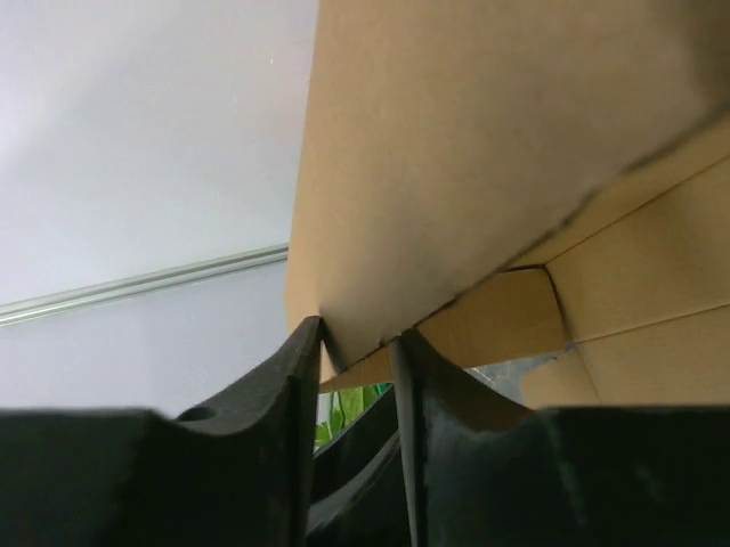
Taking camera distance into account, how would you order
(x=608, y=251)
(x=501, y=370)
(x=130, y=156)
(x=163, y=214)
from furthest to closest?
(x=163, y=214)
(x=130, y=156)
(x=501, y=370)
(x=608, y=251)

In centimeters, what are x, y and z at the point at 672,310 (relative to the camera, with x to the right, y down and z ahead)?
(15.8, 1.9, 22.5)

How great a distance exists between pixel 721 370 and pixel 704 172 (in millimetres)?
94

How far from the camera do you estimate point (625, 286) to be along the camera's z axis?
250 mm

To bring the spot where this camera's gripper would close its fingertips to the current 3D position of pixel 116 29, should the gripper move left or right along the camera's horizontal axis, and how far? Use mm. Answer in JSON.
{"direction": "left", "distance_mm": 253}

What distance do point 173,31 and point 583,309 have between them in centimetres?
48.9

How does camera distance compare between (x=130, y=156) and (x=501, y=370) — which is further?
(x=130, y=156)

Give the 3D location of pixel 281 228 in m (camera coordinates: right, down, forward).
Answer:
(-0.165, -0.092, 0.899)

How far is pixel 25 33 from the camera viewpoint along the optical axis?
0.435 metres

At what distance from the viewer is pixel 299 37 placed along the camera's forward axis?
20.92 inches

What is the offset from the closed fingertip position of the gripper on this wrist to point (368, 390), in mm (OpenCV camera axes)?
(10, 134, 437)

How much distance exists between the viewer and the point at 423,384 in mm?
91

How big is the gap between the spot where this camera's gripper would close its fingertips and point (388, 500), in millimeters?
107

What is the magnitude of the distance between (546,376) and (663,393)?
10.0 cm

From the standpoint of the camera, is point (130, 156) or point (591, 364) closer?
point (591, 364)

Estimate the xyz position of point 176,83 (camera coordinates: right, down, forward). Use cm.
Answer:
(-22.6, -23.0, 53.5)

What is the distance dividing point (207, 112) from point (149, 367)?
49.9cm

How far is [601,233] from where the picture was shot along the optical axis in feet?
0.841

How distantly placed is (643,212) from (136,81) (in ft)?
1.759

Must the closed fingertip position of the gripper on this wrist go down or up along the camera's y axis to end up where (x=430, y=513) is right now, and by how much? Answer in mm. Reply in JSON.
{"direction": "down", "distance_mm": 19}

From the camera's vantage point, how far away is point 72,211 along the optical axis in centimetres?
66.9

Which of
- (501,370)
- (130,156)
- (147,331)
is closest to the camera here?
(501,370)

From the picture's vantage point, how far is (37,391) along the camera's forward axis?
786mm

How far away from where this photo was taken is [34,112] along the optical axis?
51.0 centimetres

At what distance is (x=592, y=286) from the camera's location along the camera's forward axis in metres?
0.273

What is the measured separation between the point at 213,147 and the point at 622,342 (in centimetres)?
57.9

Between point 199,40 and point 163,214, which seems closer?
point 199,40
